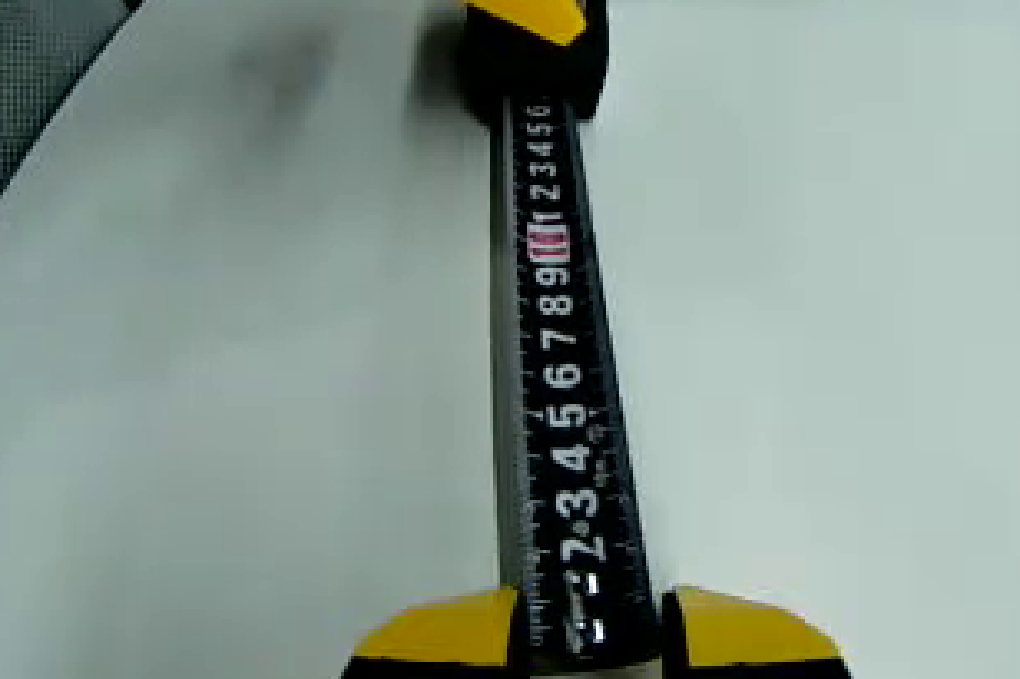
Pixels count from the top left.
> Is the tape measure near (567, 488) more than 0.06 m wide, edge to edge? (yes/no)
no
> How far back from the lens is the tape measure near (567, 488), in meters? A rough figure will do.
0.13
